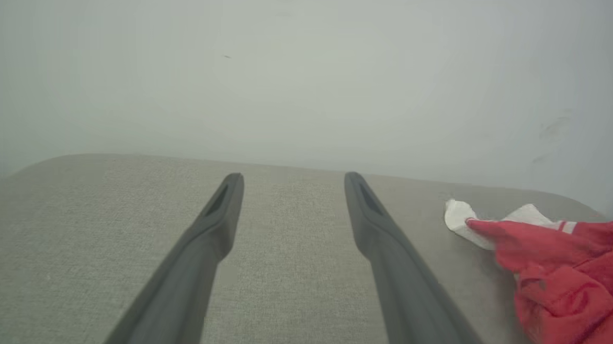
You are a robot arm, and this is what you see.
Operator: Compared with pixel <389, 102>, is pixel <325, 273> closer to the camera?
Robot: Yes
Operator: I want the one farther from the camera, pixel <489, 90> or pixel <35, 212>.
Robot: pixel <489, 90>
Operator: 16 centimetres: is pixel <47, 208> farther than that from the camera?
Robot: Yes
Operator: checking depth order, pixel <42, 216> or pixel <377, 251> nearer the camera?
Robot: pixel <377, 251>
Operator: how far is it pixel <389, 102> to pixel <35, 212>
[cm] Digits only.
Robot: 62.8
